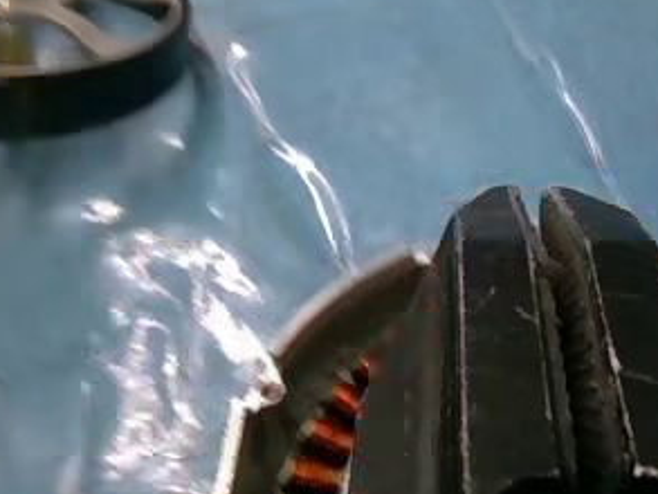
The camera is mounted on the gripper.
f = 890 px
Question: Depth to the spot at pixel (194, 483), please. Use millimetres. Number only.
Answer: 163

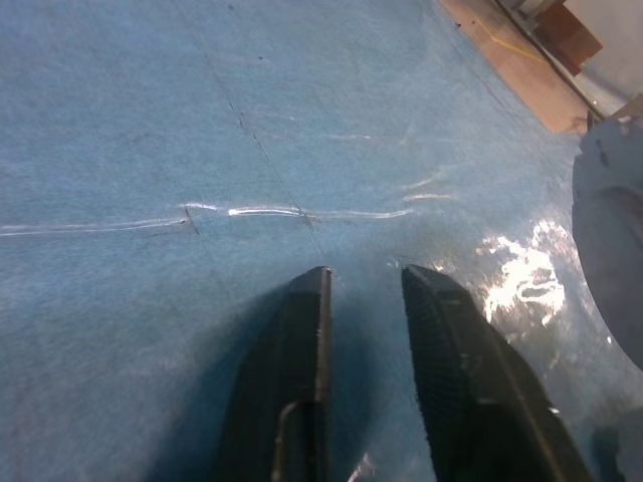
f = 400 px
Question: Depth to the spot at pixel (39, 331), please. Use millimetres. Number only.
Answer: 71

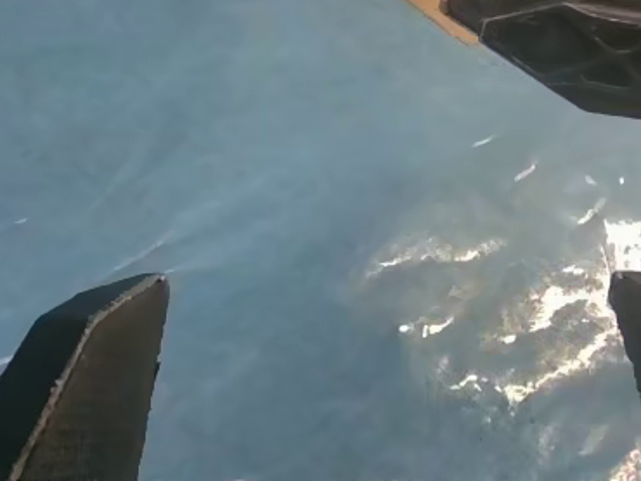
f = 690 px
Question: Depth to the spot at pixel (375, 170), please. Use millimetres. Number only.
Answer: 284

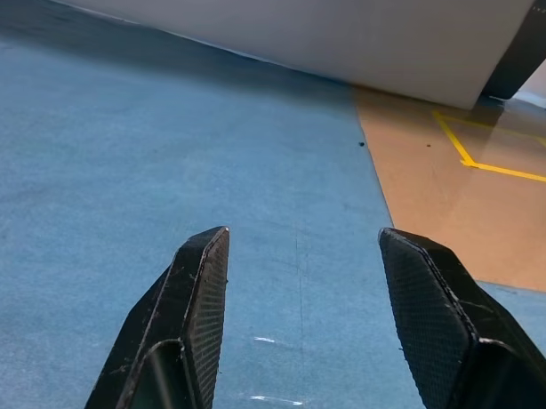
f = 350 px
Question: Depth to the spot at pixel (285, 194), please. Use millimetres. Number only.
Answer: 269

